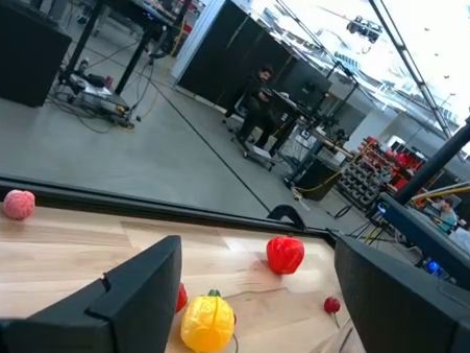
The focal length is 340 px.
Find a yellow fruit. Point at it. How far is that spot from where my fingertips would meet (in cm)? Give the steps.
Where the fingertips would meet: at (260, 250), depth ≈ 11.0 cm
Yellow fruit: at (208, 319), depth ≈ 28.1 cm
Ahead = object depth - fingertip depth = 28.1 - 11.0 = 17.1 cm
Right of the fingertips ≈ -2.7 cm
Down from the fingertips ≈ 8.7 cm
Straight-line distance = sqrt(ahead^2 + right^2 + down^2) = sqrt(17.1^2 + (-2.7)^2 + 8.7^2) = 19.4 cm
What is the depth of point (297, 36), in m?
4.52
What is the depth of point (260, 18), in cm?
455.0
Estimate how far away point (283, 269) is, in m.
0.51
